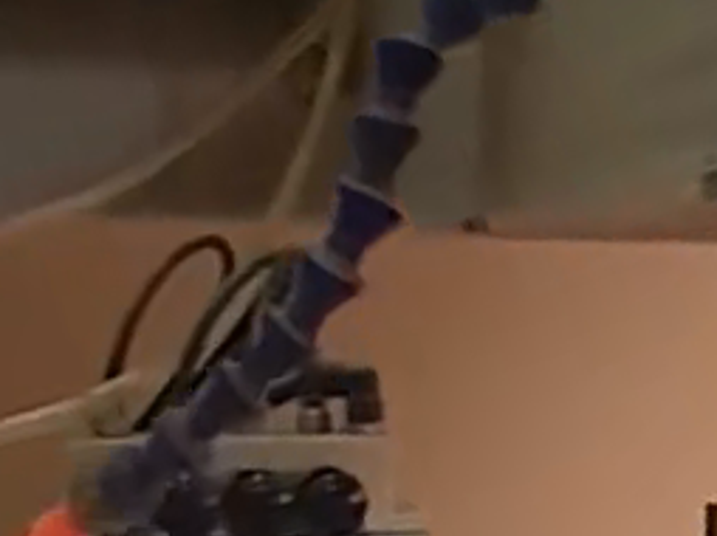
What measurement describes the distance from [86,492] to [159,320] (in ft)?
0.784

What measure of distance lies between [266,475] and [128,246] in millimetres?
292

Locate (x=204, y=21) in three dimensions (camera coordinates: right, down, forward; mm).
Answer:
(-70, -112, 732)

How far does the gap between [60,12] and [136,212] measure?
12.3cm

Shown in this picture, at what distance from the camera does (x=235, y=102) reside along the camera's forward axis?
0.795m

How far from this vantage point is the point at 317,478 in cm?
55.0

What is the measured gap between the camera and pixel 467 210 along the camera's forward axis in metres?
0.825

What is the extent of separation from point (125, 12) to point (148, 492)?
0.403m

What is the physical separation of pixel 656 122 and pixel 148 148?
338 millimetres

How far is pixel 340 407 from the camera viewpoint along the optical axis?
1.926ft

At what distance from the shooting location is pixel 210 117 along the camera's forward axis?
0.808 m

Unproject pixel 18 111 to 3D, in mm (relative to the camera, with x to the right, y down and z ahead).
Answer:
(-176, -81, 833)

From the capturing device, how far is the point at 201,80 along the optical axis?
0.781 meters

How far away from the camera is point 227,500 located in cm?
54.5

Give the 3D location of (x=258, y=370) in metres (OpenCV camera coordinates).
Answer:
(-0.022, 0.023, 0.348)

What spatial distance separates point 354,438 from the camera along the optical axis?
0.570 m

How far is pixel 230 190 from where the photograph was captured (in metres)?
0.789
